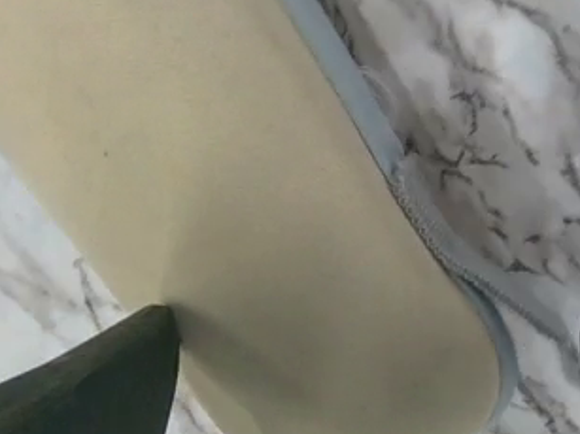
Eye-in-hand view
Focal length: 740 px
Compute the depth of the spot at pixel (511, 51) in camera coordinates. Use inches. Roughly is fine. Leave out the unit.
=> 7
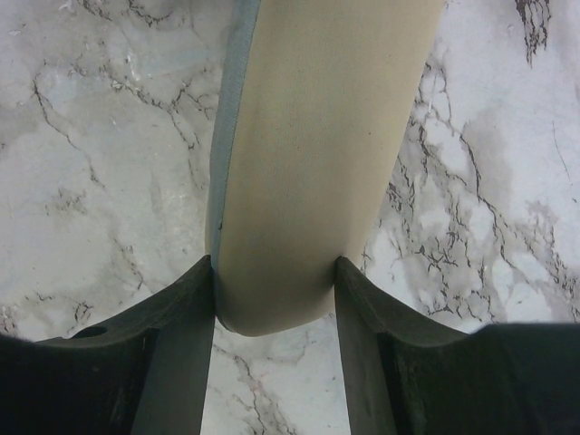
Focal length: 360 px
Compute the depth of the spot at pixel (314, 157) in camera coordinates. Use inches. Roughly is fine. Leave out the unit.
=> 5
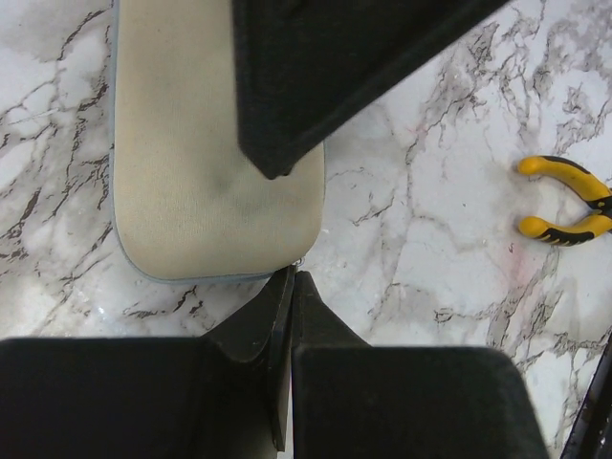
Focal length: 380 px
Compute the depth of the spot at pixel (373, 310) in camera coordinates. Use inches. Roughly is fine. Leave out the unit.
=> 8
